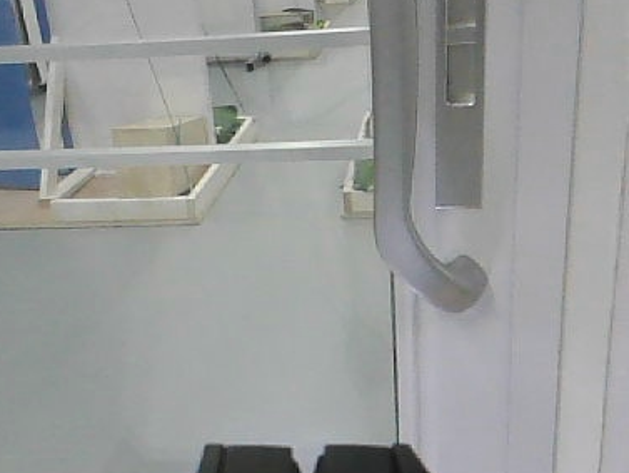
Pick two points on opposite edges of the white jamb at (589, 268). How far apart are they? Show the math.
Physical span ≈ 3.2 cm
Edges: (564, 267), (615, 270)
Span in the image = sqrt((615 - 564)^2 + (270 - 267)^2) = 51 px
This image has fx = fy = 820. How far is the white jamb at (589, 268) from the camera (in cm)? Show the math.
Distance from the camera = focal length * physical span / span in the image = 820 * 3.2 / 51 = 51.5 cm
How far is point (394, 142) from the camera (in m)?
0.440
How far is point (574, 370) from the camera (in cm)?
54.9
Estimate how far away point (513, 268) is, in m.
0.515
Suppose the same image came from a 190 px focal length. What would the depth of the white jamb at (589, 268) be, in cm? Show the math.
Distance from the camera = focal length * physical span / span in the image = 190 * 3.2 / 51 = 11.9 cm
